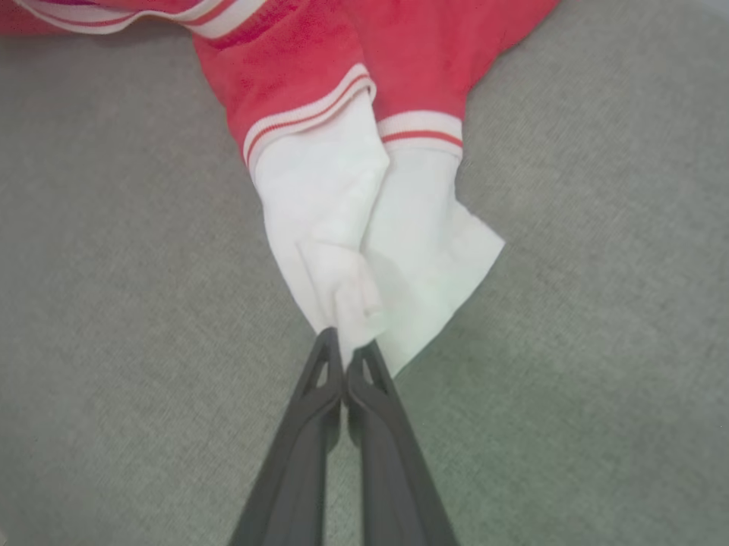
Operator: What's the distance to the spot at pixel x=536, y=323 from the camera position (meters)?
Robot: around 0.165 m
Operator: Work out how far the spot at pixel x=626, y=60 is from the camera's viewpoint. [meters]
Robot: around 0.203 m
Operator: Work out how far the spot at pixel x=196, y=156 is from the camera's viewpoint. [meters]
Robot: around 0.194 m
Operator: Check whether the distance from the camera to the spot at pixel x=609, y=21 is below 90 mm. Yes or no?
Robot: no
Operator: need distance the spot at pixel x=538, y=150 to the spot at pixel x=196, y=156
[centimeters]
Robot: around 17.5 cm
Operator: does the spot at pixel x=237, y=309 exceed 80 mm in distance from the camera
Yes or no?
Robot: yes
